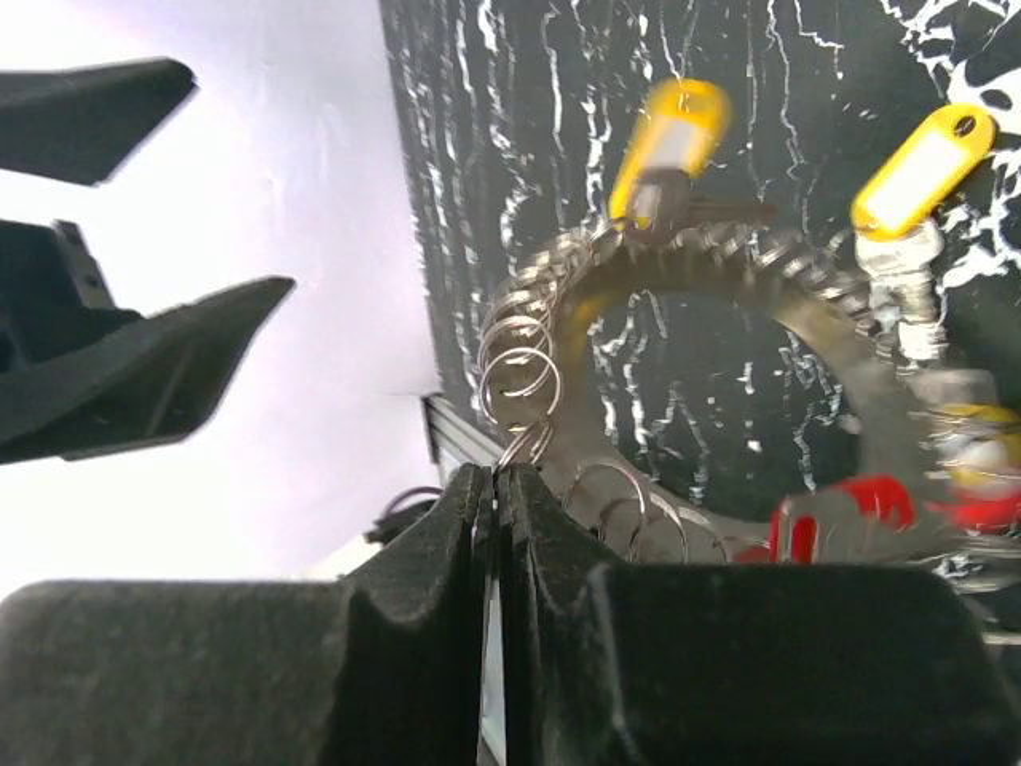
(1) How much jaw opening does the yellow tag at <951, 142> require? Measure in inches.
Solution: 0.9 inches
(2) Depth reading at the yellow tag at <951, 142>? Measure in inches.
Solution: 7.7 inches
